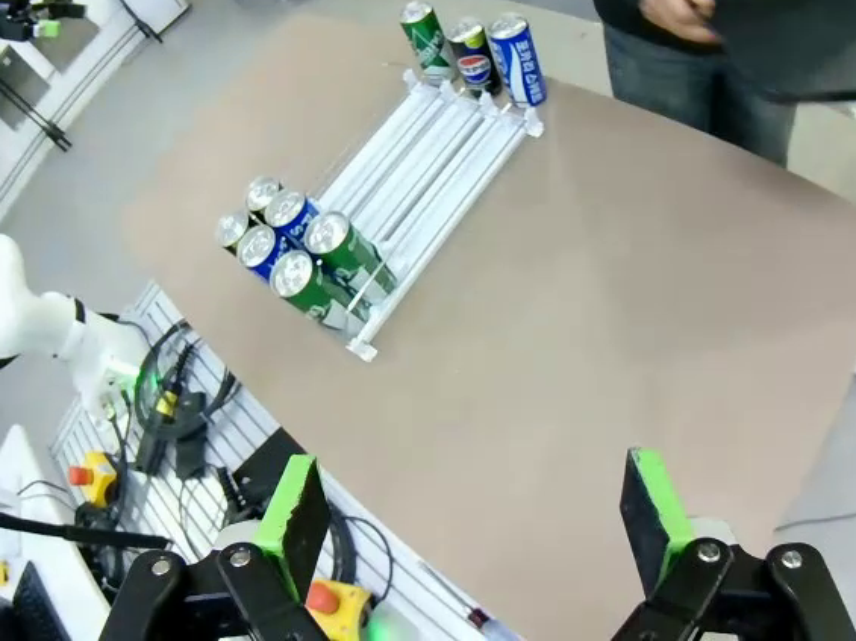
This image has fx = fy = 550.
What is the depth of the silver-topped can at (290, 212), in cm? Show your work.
Physical size ≈ 4.7 cm
Edges: (277, 231), (302, 196)
Size in pixels = √((302 - 277)² + (231 - 196)²) = 43 px
Depth = focal length · physical size / size in pixels = 550 · 4.7 / 43 = 60.1 cm
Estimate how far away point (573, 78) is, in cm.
192.2
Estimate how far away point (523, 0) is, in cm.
220.7
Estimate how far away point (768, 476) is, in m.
0.466
